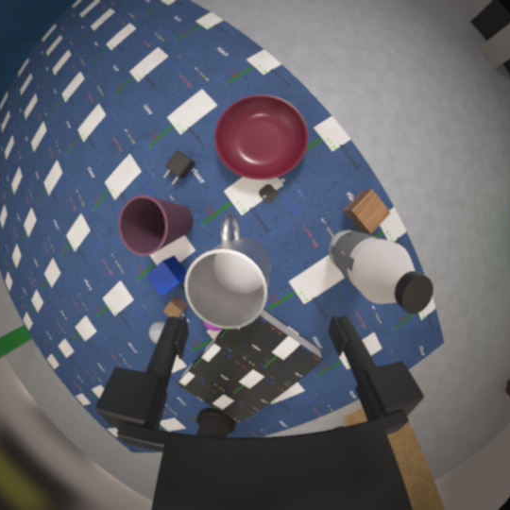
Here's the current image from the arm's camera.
To center the bottle on the tool axis, the gripper moves 10.6 centimeters right and 0.2 centimeters up.
To line the gripper up with the key, it needs to move 3.0 centimeters right.
From the fingertips, the distance to the mug at <229, 280> comes to 23.5 centimeters.
Your fingertips get to the block at <366, 211> if you move the hand 15.3 centimeters right, 3.0 centimeters up and 17.1 centimeters forward.
To center on the cube at <176, 307>, the arm must translate left.
To land the fingertips on the bowl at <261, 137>, translate the gripper 1.8 centimeters right, 11.9 centimeters up and 25.1 centimeters forward.
Distance from the fingertips to the cube at <167, 275>: 24.0 centimeters.
